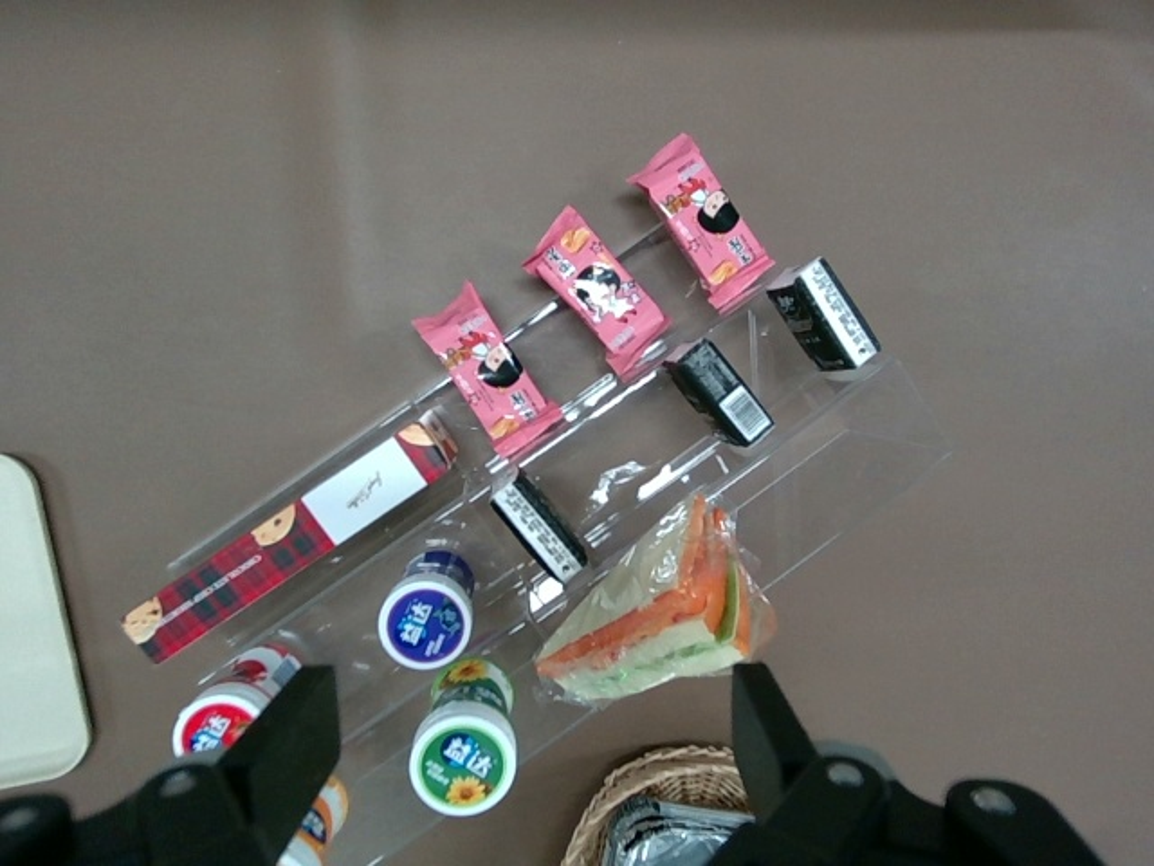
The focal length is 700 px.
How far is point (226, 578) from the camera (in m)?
0.457
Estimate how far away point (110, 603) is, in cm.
55.8
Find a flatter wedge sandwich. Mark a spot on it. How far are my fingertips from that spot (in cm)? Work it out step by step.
Where the fingertips would meet: at (541, 673), depth ~ 15.5 cm
Flatter wedge sandwich: at (659, 616), depth ~ 35.4 cm
Forward = object depth - fingertip depth = 35.4 - 15.5 = 19.9 cm
Right of the fingertips ~ 4.7 cm
Down from the fingertips ~ 4.0 cm
Total distance = sqrt(forward**2 + right**2 + down**2) = sqrt(19.9**2 + 4.7**2 + 4.0**2) = 20.8 cm
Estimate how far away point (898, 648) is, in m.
0.625
